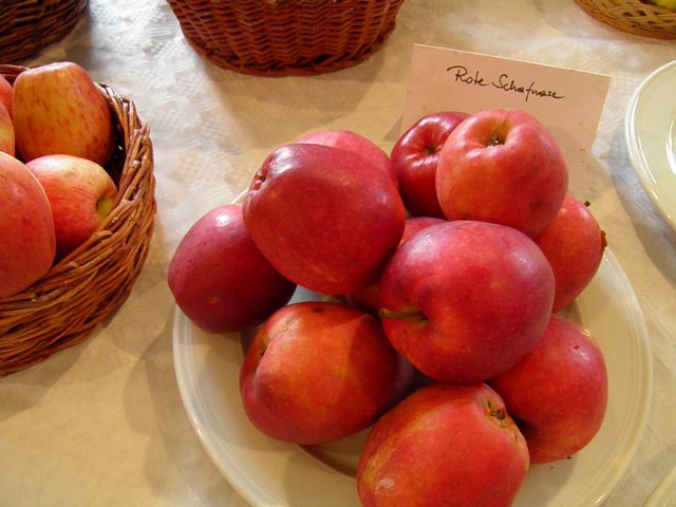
(1) Depth of the handwritten label card at pixel <509, 91> from the viewer?
Solution: 48.4 centimetres
(2) Looking at this photo, is the spot at <187, 77> or the red apple at pixel <320, 374> farther from where the picture was taken?
Solution: the spot at <187, 77>
(3) i need the depth for the spot at <64, 169>
Solution: 44.1 centimetres
(4) Okay, how far behind the spot at <218, 222> does the spot at <645, 286> sit?
Solution: 8.1 centimetres
